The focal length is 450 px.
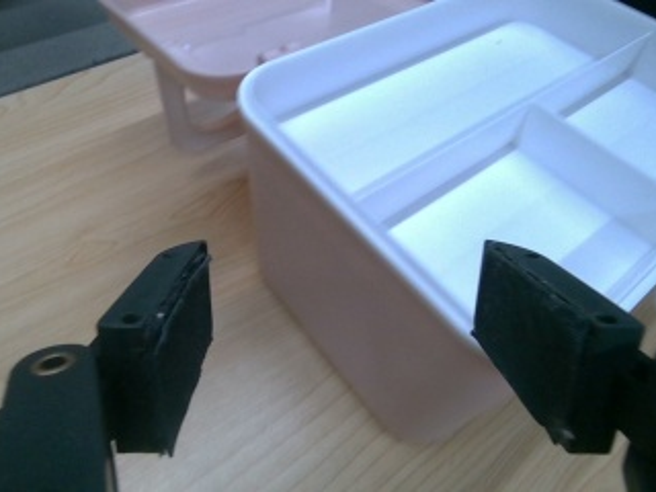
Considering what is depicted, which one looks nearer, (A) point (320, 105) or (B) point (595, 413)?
(B) point (595, 413)

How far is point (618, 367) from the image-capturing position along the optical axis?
6.9cm

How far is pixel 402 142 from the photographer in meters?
0.208

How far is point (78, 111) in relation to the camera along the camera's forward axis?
13.59 inches

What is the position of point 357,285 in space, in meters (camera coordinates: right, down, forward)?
(0.011, 0.015, 0.173)

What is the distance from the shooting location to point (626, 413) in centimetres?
6.9

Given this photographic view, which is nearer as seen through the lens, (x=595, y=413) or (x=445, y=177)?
(x=595, y=413)

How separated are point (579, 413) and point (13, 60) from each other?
5.471 feet

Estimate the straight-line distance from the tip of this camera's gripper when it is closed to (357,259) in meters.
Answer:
0.049

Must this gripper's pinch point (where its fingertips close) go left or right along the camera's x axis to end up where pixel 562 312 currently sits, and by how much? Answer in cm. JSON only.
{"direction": "right", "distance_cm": 3.5}

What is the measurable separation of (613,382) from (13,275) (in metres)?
0.303

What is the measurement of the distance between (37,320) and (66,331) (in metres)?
0.019

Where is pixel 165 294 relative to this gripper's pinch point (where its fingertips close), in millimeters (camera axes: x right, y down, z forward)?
(-30, 1, -40)

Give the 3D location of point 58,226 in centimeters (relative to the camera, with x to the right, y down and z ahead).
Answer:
(-17.9, -1.3, 28.2)

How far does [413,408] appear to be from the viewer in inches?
7.67

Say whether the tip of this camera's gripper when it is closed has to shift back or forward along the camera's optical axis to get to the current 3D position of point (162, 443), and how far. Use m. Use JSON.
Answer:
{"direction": "back", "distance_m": 0.044}

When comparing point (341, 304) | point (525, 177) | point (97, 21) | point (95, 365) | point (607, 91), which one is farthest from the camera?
point (97, 21)

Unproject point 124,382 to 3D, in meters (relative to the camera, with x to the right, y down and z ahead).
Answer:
(-0.031, 0.021, 0.066)

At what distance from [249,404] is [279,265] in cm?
7.6

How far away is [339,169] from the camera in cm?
19.5

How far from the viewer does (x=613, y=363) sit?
2.69 inches

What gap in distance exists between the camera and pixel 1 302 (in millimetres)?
248

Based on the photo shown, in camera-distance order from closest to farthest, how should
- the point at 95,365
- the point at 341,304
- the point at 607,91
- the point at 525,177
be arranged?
the point at 95,365 → the point at 341,304 → the point at 525,177 → the point at 607,91

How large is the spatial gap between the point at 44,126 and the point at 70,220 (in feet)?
0.337

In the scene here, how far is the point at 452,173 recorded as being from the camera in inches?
8.34

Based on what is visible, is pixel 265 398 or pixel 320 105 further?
pixel 265 398

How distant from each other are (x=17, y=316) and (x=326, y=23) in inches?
10.42
